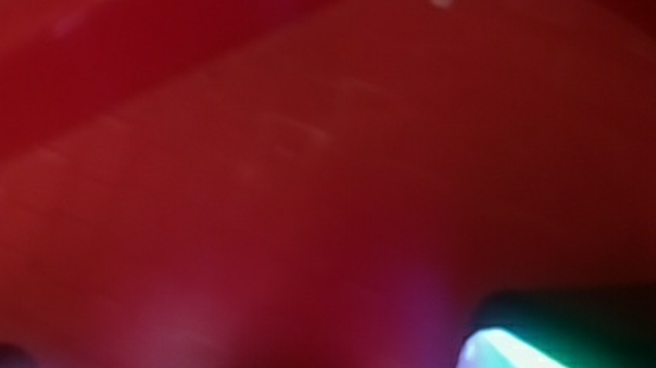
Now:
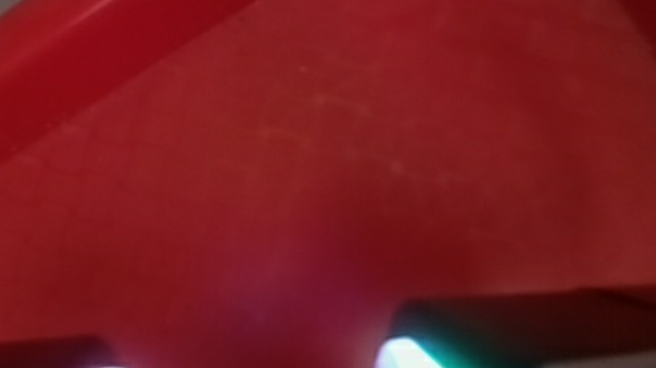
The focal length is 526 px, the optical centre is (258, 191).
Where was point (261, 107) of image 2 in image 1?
[227, 187]
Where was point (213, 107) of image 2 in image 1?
[167, 178]
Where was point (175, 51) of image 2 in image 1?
[128, 100]
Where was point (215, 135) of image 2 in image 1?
[164, 215]
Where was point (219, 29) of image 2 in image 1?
[187, 79]
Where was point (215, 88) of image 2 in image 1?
[171, 154]
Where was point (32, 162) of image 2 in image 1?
out of view
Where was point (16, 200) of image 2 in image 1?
out of view
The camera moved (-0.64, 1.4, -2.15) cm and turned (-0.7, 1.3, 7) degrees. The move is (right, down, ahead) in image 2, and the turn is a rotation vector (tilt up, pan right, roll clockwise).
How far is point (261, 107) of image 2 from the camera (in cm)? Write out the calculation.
Match in image 1: (227, 187)
Lens distortion: small
With the camera's turn undone = (227, 187) rotated by (0.7, -1.3, -7) degrees = (214, 185)
Parallax in y = 185 - 107 = 78 px
Pixels from centre = 185 - 191 = -6 px
Depth = (focal length * move down - pixels from centre * move ahead) / parallax = (526 * 1.4 - (-6) * (-2.15)) / 78 = (736.4 - 12.9) / 78 = 723.5 / 78 = 9.3 cm
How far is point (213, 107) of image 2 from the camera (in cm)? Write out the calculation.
Match in image 1: (167, 178)
Lens distortion: small
With the camera's turn undone = (167, 178) rotated by (0.7, -1.3, -7) degrees = (153, 183)
Parallax in y = 183 - 107 = 76 px
Pixels from centre = 183 - 191 = -8 px
Depth = (focal length * move down - pixels from centre * move ahead) / parallax = (526 * 1.4 - (-8) * (-2.15)) / 76 = (736.4 - 17.2) / 76 = 719.2 / 76 = 9.5 cm
